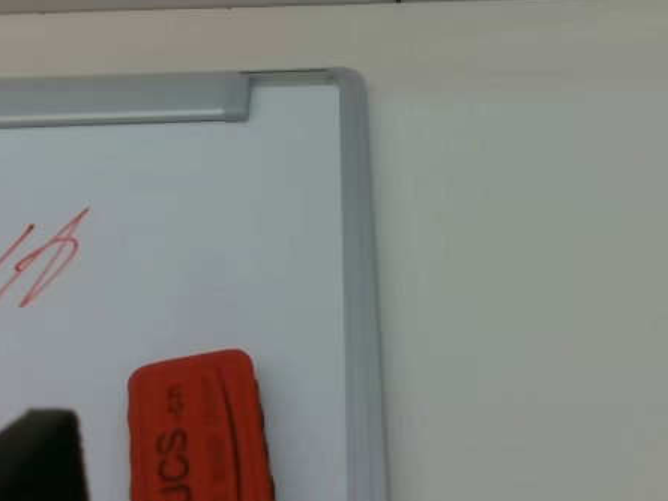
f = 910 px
Operator: Of the spot at pixel (191, 119) and the eraser located at (198, 453), which lies nearer to the camera?
Robot: eraser located at (198, 453)
Operator: Let me know the depth of the spot at pixel (412, 344). (in centimetres) Number only.
Robot: 44.7
Operator: Depth order question: does the spot at pixel (385, 21) come after the spot at pixel (641, 222) going away from the camera?
Robot: yes
